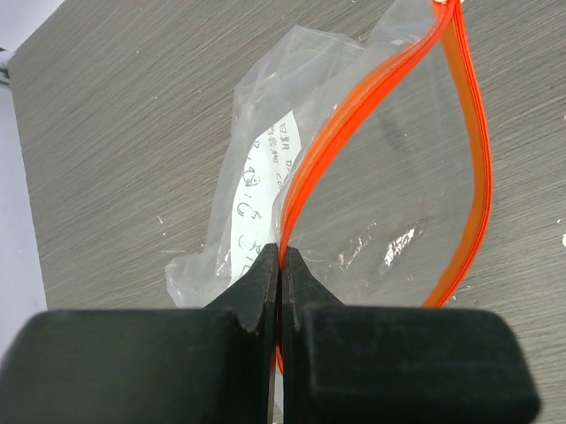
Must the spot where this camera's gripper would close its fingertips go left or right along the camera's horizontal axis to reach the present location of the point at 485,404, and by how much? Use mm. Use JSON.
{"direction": "right", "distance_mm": 20}

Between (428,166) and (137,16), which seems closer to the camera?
(428,166)

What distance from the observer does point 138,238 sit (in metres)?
0.407

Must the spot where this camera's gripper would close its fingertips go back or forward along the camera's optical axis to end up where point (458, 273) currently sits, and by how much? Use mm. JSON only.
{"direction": "forward", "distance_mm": 104}

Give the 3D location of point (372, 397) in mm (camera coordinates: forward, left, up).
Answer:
(30, -8, -16)

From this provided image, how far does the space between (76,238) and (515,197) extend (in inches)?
19.42

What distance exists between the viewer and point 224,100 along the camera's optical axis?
1.182 feet

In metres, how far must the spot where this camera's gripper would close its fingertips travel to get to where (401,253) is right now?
0.158

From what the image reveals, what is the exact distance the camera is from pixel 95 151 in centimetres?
45.1

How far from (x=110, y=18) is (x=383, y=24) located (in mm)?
367

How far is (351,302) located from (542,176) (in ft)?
0.546

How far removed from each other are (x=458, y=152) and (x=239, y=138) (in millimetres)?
197

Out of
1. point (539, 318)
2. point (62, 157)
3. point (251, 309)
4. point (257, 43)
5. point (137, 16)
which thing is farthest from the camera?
point (62, 157)

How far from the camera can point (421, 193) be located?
0.886ft

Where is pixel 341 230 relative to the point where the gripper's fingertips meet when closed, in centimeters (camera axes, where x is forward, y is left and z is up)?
(14.7, -5.2, 0.2)

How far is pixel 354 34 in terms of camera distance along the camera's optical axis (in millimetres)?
301

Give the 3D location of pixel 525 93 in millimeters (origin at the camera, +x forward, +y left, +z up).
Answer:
(242, -171, 85)

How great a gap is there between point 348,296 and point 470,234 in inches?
4.16

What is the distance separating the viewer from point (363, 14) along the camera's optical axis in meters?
0.298

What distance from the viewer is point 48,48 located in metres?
0.514

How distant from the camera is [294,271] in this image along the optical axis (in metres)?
0.112

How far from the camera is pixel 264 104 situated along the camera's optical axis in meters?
0.334

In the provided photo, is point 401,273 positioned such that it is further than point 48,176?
No

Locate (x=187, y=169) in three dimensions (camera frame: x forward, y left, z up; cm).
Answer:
(37.8, 10.5, 4.8)

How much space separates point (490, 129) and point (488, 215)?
2.50 inches

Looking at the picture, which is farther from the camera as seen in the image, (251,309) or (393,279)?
(393,279)

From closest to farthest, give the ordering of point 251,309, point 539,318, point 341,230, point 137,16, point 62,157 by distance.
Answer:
point 251,309, point 539,318, point 341,230, point 137,16, point 62,157
